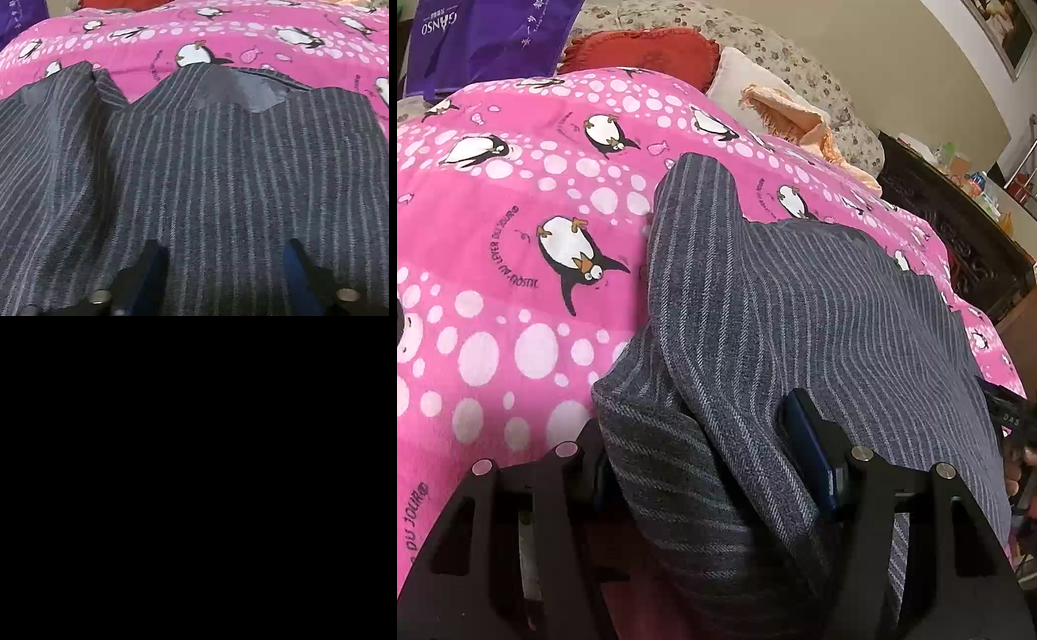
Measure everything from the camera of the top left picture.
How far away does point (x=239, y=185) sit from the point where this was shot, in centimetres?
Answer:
I'd estimate 12.6 centimetres.
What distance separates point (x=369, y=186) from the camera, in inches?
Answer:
Maybe 4.4 inches.
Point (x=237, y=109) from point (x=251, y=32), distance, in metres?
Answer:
Somewhere around 0.129 metres.
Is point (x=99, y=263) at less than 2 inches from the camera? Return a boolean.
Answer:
false
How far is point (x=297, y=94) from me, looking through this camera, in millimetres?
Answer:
153 millimetres or so.
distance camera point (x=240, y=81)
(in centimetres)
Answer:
17.5 centimetres or so.
